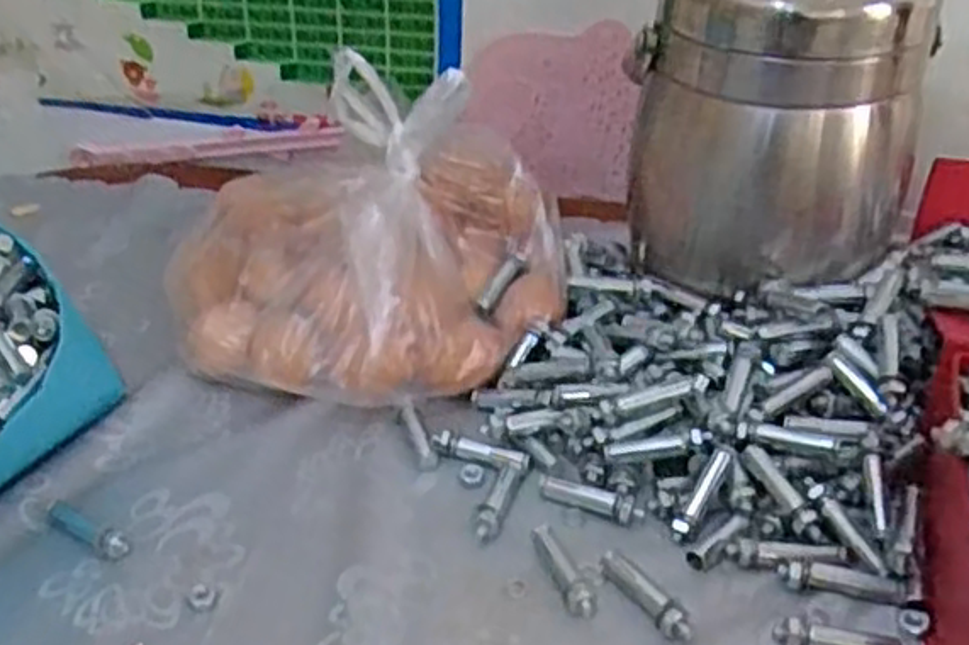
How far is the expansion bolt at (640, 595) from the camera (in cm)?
47.4
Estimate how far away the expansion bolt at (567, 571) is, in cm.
48.7
